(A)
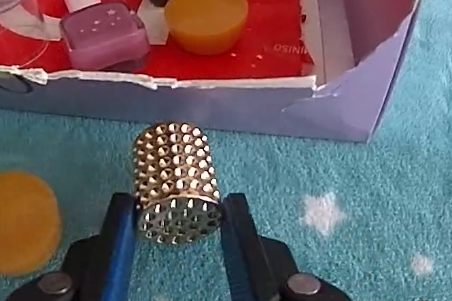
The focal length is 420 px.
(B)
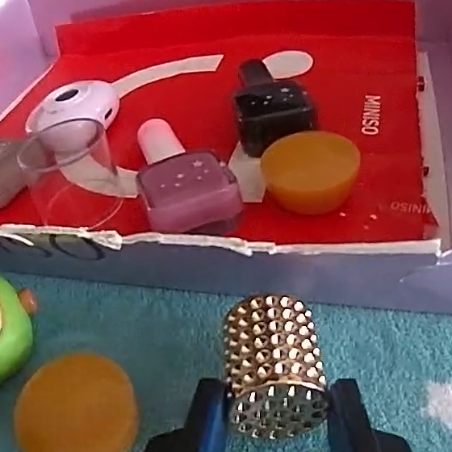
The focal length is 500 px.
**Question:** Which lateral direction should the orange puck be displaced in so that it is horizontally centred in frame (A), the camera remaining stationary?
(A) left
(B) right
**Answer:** B

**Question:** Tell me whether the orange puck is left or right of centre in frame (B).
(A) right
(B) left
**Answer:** B

